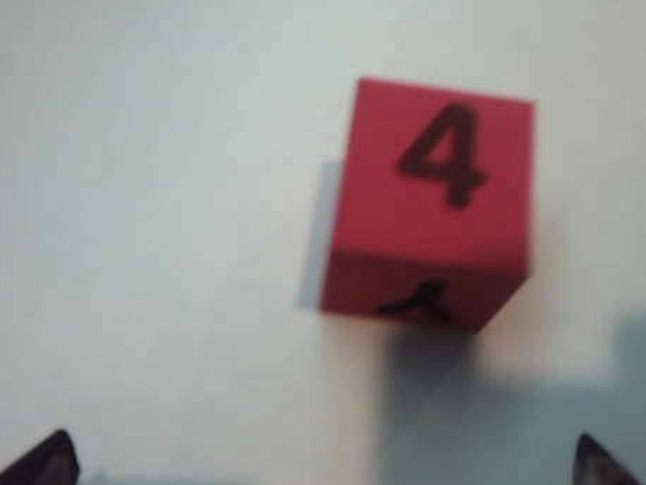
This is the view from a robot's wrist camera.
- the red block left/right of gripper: right
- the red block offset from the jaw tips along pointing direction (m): 0.070
